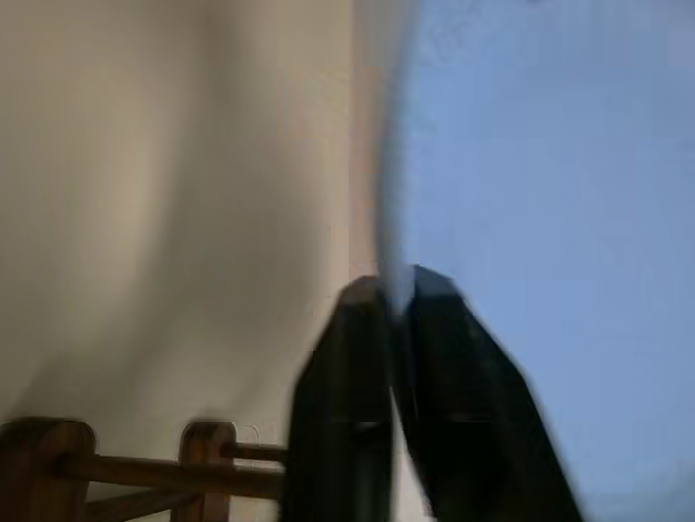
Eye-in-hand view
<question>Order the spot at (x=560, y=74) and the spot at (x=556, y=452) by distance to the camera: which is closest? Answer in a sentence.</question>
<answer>Of the spot at (x=560, y=74) and the spot at (x=556, y=452), the one in front from the camera's view is the spot at (x=556, y=452).</answer>
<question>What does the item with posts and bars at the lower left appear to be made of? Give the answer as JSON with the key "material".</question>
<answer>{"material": "wood"}</answer>
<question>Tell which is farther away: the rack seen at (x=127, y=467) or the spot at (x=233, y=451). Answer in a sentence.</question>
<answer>Between the spot at (x=233, y=451) and the rack seen at (x=127, y=467), the one that lies farther from the camera is the spot at (x=233, y=451).</answer>
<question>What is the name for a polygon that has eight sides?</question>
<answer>An octagon</answer>
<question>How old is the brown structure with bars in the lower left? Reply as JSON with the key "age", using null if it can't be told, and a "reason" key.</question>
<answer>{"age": null, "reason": "The photo does not show how old the structure is."}</answer>
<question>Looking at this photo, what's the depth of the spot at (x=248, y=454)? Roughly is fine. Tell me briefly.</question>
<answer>The spot at (x=248, y=454) sits 231 millimetres from the camera.</answer>
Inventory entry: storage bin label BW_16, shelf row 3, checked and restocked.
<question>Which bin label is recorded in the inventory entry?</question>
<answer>BW_16</answer>
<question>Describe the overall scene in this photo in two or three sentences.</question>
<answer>Two dark gripper fingers reach up from the bottom of the frame and meet near the edge of a smooth, pale blue surface that fills the right side. On the left is a plain beige surface with soft shadows, and brown posts joined by bars stand in the lower left corner. The picture is somewhat blurry.</answer>
